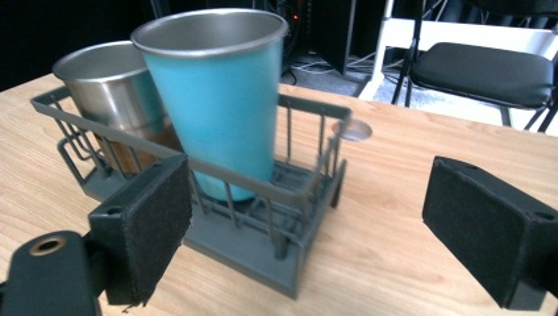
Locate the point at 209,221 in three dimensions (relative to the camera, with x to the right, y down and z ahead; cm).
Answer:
(-5.5, 5.1, 22.7)

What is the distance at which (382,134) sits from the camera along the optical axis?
0.348 meters

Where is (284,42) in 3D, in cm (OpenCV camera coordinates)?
(4.1, -73.9, 183.7)

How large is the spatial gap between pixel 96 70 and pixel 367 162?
0.268 m

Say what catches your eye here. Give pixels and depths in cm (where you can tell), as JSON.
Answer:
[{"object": "rack", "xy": [263, 242]}, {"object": "teal cup", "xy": [221, 99], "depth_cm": 14.9}, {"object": "plain steel cup", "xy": [115, 95], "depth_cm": 18.7}]

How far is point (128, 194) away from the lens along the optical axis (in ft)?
0.218

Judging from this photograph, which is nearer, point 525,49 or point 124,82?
point 124,82

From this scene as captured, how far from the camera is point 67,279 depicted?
0.049m

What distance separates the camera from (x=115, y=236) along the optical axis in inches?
2.37

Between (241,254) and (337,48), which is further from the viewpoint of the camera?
(337,48)

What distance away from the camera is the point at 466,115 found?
1477 millimetres

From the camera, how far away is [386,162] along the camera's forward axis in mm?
309

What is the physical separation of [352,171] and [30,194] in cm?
32.7

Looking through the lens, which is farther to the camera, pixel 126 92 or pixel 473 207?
pixel 126 92

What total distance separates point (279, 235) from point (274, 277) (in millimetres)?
33

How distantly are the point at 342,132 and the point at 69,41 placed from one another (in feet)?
4.361

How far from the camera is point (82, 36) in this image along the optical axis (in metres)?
1.137

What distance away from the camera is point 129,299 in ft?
0.212
